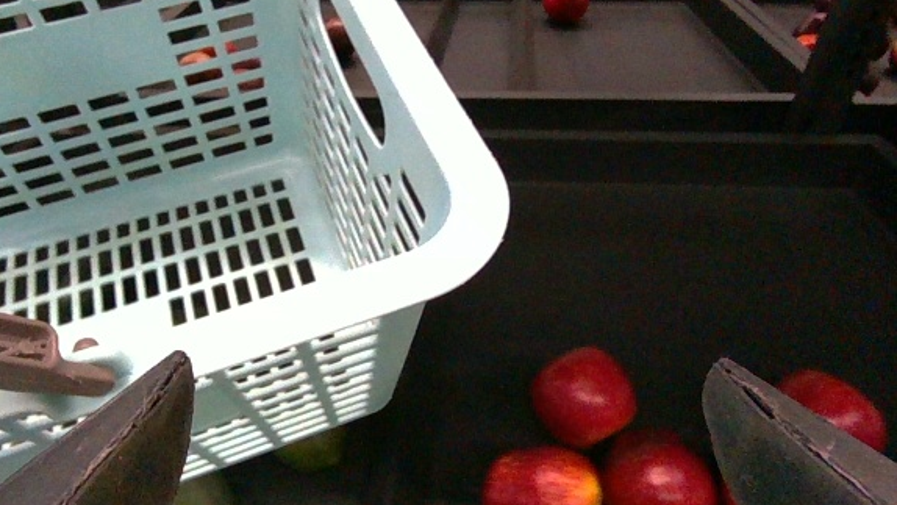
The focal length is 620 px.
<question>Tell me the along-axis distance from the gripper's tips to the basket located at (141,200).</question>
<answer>Estimated 12.0 in.</answer>
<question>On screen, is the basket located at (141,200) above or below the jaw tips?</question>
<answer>In the image, the basket located at (141,200) is above the jaw tips.</answer>
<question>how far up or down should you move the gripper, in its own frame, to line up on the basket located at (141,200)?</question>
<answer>It's 4.7 in down in the gripper's frame.</answer>
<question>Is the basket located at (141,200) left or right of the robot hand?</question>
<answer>For the basket located at (141,200), it's left.</answer>
